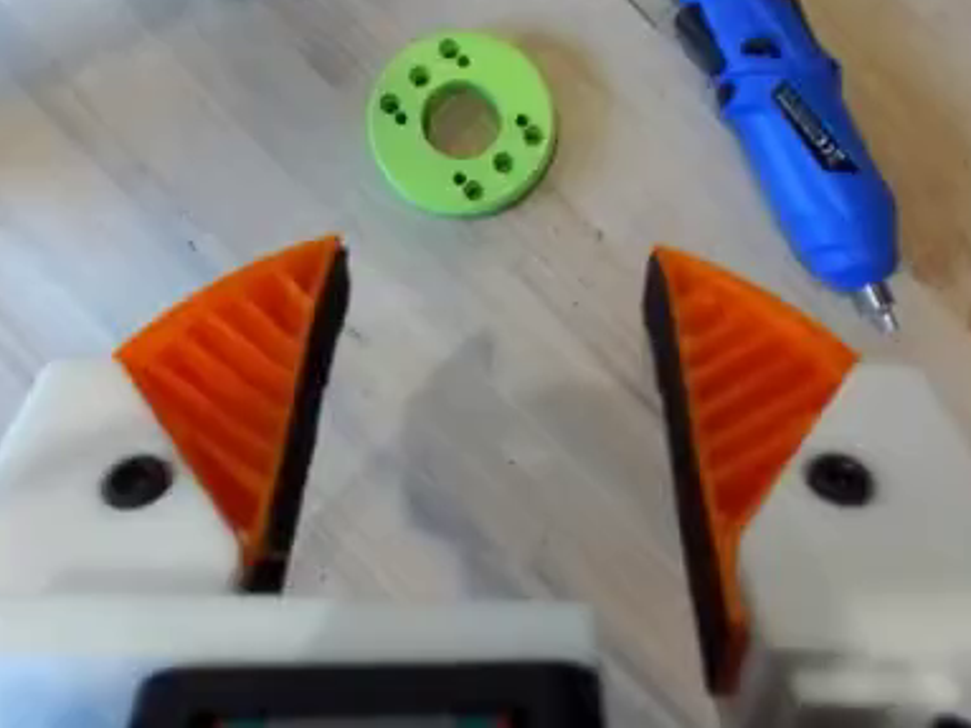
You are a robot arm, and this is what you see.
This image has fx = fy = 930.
- How far is the green disc near x=460, y=186 from where the picture was taken?
- It's roughly 0.432 m from the lens.
- width of the green disc near x=460, y=186?
- 0.087 m wide.
